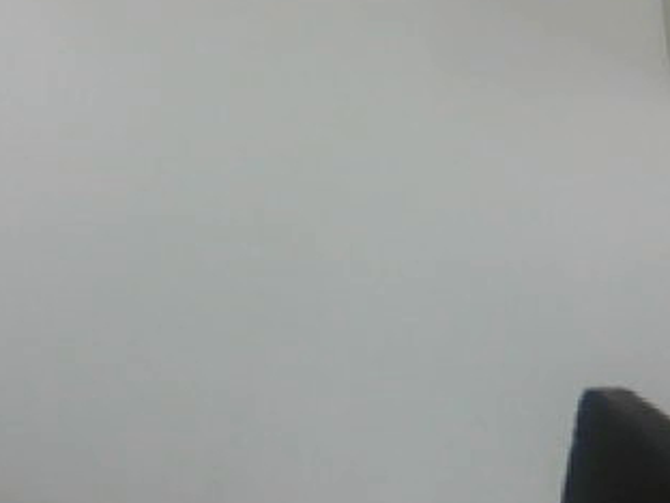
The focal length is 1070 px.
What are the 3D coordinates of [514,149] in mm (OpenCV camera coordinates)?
(68, -39, 415)

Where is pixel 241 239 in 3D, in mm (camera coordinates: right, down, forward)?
(-34, -4, 392)

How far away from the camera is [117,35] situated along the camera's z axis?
0.443 meters

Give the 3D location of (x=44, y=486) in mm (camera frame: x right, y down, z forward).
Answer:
(-93, 75, 344)

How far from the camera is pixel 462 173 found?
0.409 m

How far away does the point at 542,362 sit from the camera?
0.370 m

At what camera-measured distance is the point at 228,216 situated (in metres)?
0.397

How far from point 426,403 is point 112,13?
0.215m

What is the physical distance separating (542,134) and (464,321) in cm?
8.8

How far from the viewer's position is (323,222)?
1.301ft

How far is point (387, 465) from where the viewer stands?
35.1 cm

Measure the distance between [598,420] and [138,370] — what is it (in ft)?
0.880

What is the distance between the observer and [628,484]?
10.6cm

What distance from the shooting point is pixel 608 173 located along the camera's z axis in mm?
410

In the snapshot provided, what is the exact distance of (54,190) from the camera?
1.316 ft

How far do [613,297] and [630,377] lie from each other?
0.098ft

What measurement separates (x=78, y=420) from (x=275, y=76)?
16.1 centimetres

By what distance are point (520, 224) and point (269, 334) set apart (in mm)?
101
